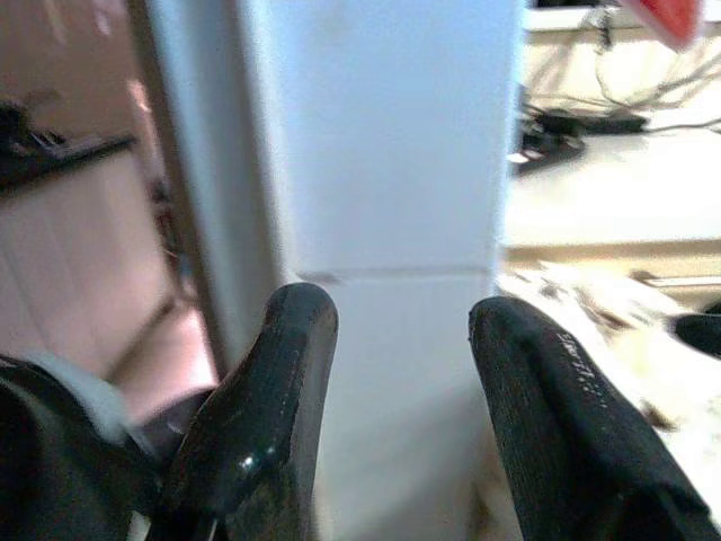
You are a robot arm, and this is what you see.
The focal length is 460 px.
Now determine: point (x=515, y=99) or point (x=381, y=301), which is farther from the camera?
Point (x=381, y=301).

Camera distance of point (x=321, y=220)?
11 inches.

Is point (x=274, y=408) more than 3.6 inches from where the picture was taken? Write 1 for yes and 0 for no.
0

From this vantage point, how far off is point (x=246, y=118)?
10 inches.

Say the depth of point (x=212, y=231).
11 inches.

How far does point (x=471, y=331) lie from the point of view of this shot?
4 inches.

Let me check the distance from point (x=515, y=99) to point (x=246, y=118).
6 inches.

